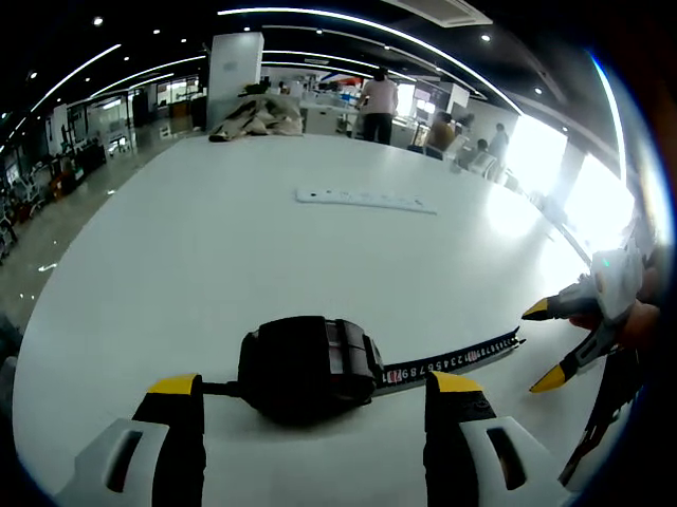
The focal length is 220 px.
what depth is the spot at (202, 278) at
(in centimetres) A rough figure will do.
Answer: 22 centimetres
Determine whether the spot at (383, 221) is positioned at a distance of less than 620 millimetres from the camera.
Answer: Yes
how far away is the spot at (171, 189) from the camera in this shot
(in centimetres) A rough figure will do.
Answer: 35 centimetres
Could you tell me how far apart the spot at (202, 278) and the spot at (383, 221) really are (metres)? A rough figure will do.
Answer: 0.29 metres
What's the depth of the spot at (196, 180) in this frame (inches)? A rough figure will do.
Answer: 15 inches
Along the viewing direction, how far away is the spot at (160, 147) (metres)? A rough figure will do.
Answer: 2.73 metres
